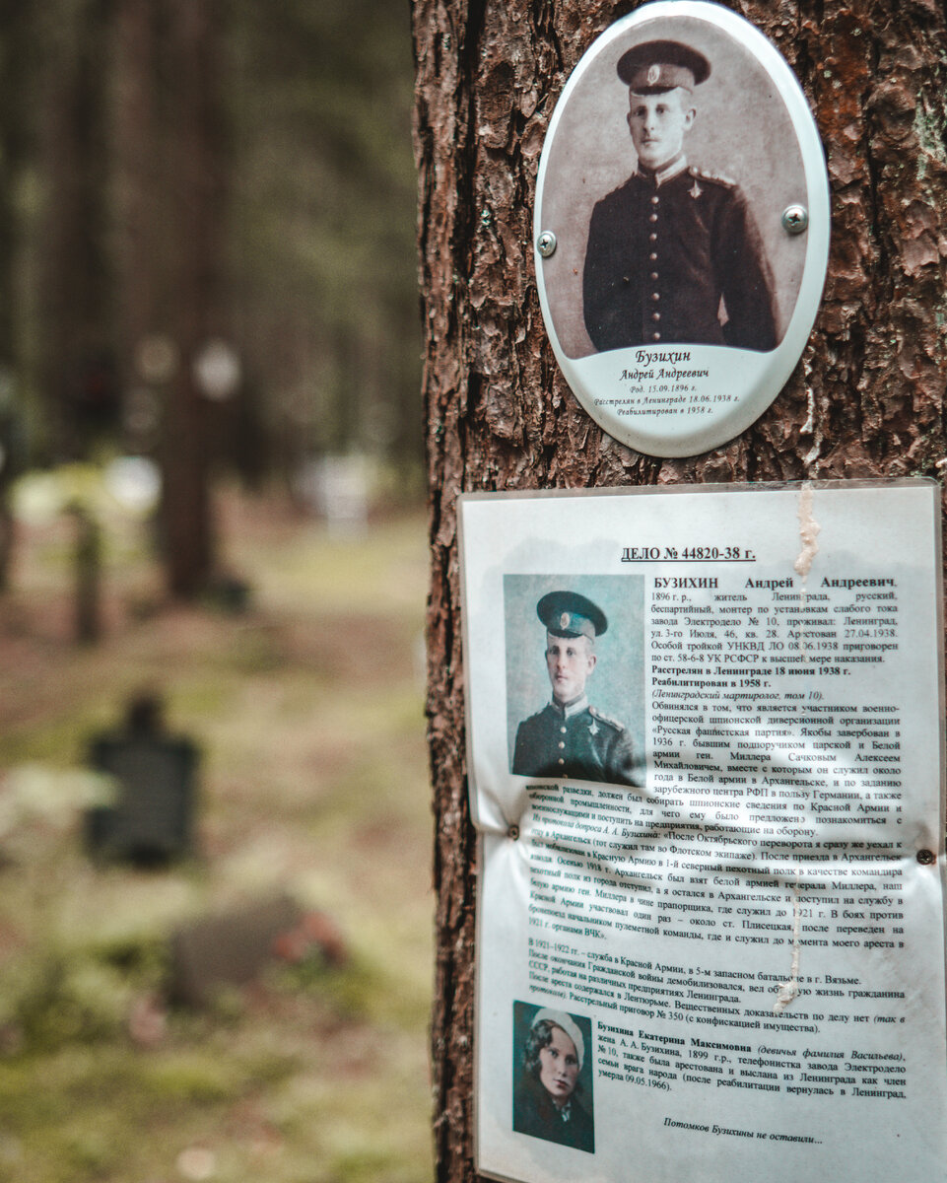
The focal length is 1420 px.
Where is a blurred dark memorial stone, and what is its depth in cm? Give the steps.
Pixel: (144, 789)
Edge pixels: (138, 864), (150, 696)
Apparent size = sqrt((150 - 138)^2 + (864 - 696)^2) = 168 px
Physical size: about 58.0 cm
Depth = focal length * physical size / apparent size = 1420 * 58.0 / 168 = 490.2 cm
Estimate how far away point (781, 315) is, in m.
1.296
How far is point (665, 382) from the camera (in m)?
1.339
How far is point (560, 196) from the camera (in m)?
1.379
